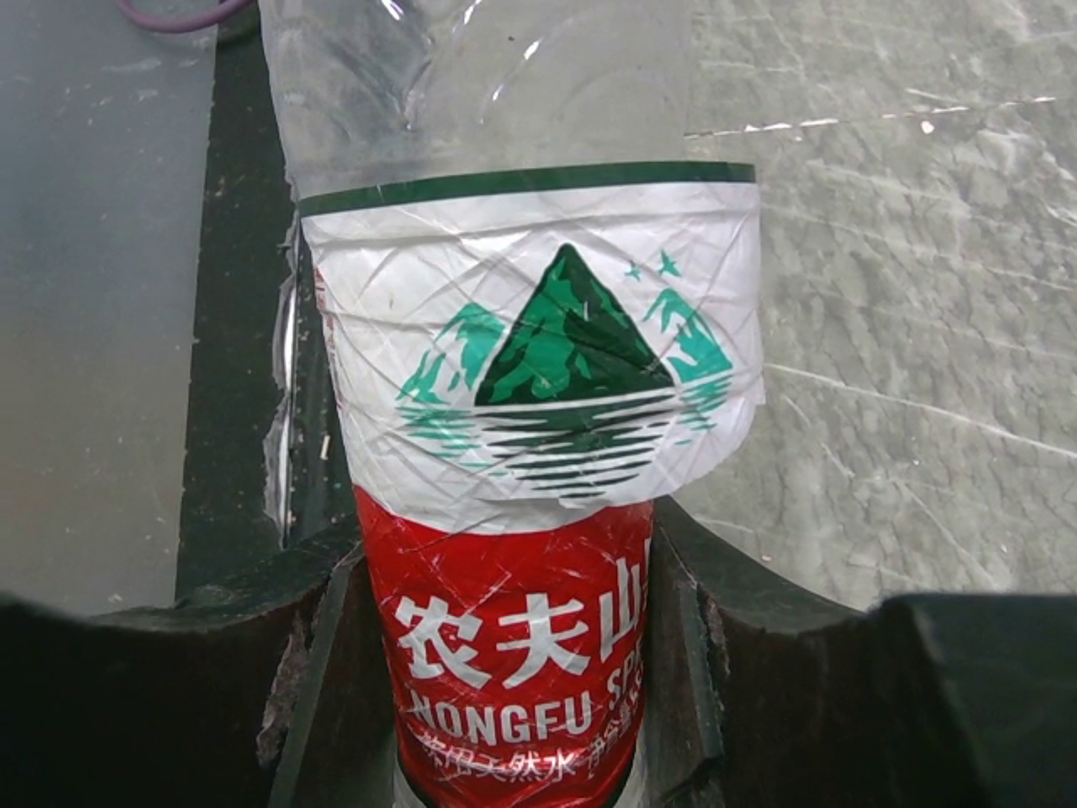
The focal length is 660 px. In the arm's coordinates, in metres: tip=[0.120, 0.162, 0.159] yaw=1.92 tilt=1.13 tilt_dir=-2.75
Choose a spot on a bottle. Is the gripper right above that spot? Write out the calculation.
Bottle: at (535, 281)
Going straight down, the gripper lands at: (527, 482)
Error right in the image ≈ 0.013 m
Error up in the image ≈ 0.009 m
Image right, in the arm's axes = (cos(yaw), sin(yaw)) = (cos(1.92), sin(1.92)) = (-0.342, 0.940)
Image up, in the arm's axes = (-sin(yaw), cos(yaw)) = (-0.940, -0.342)
Move = error right × image right + error up × image up = 0.013 × (-0.342, 0.940) + 0.009 × (-0.940, -0.342) = (-0.013, 0.009) m
Target = tip + move = (0.120, 0.162) + (-0.013, 0.009) = (0.107, 0.171) m
Length of the move = √((-0.013)² + 0.009²) = 0.016 m
Lined up (within 0.02 m)? 0.016 < 0.02, so yes
